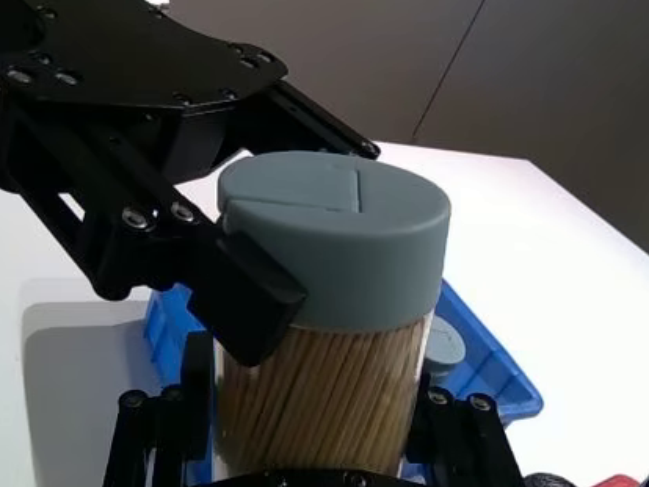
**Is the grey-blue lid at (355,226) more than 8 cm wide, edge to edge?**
no

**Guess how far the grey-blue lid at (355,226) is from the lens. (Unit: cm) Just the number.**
11.8

